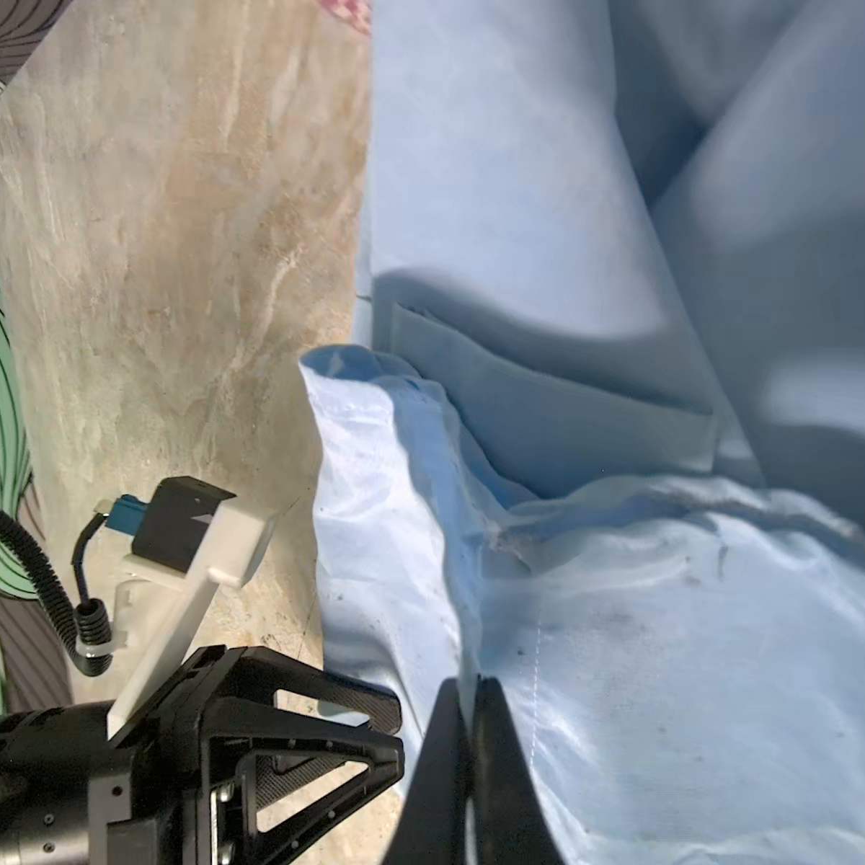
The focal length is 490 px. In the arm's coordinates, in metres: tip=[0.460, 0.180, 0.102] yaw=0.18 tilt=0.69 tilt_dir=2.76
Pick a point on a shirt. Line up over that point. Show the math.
Shirt: at (730, 675)
Spot straight below the gripper: (617, 549)
Error right in the image ≈ 0.040 m
Error up in the image ≈ -0.008 m
Image right, in the arm's axes = (cos(yaw), sin(yaw)) = (cos(0.18), sin(0.18)) = (0.984, 0.179)
Image up, in the arm's axes = (-sin(yaw), cos(yaw)) = (-0.179, 0.984)
Move = error right × image right + error up × image up = 0.040 × (0.984, 0.179) + (-0.008) × (-0.179, 0.984) = (0.041, -0.001) m
Goal = tip + move = (0.460, 0.180) + (0.041, -0.001) = (0.501, 0.179) m
Distance to move = √(0.041² + (-0.001)²) = 0.041 m
Lined up before the move (within 0.02 m)? 0.041 ≥ 0.02, so no
